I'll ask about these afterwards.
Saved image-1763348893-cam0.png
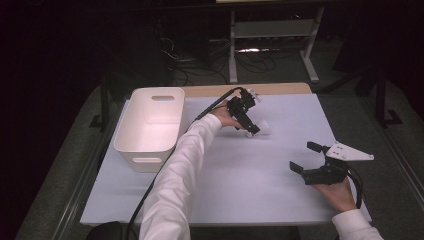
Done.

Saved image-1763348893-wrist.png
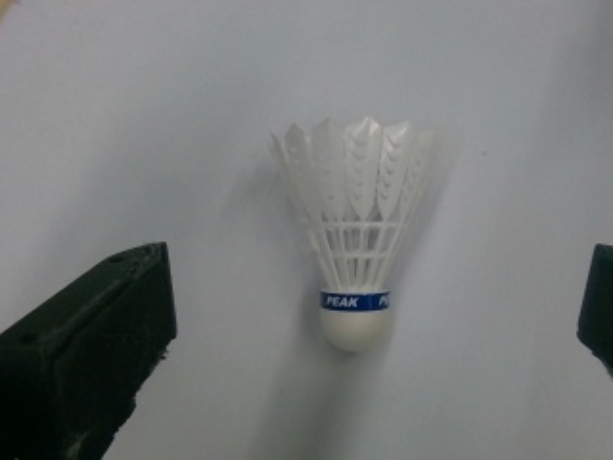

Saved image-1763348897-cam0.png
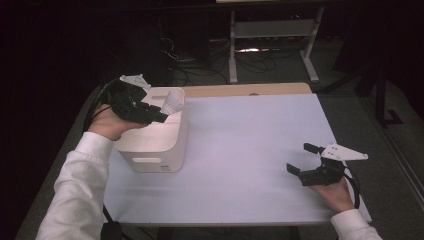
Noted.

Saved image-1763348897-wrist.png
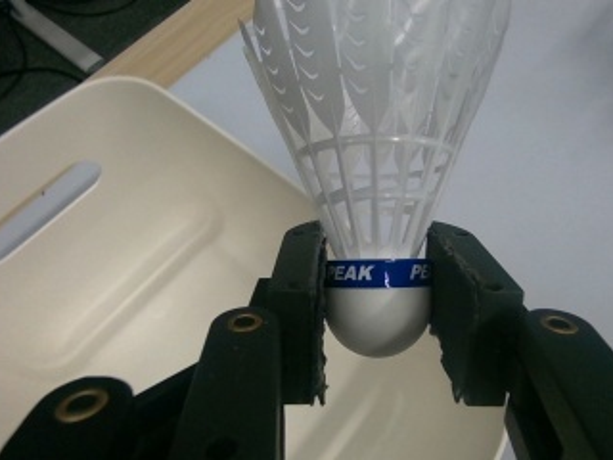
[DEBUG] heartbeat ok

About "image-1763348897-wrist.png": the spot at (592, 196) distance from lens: 13.3 in
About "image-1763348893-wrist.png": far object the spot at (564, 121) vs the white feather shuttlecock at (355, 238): the spot at (564, 121)
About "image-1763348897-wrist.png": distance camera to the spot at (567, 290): 12.2 in
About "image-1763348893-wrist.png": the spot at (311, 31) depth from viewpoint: 8.3 in
